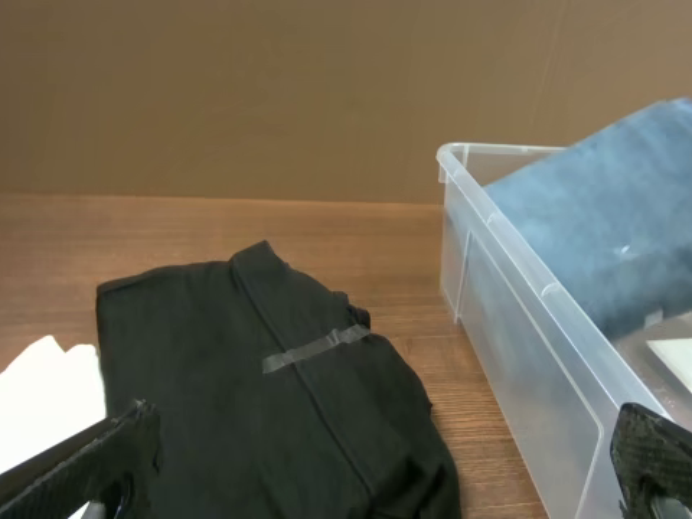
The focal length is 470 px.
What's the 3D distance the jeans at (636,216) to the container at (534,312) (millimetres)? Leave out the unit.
132
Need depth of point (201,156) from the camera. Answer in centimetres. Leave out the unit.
59.0
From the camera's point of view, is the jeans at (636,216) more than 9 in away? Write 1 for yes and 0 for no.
1
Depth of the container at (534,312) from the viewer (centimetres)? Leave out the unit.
22.2
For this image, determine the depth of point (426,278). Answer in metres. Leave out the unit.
0.465
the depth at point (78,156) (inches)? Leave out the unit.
23.1
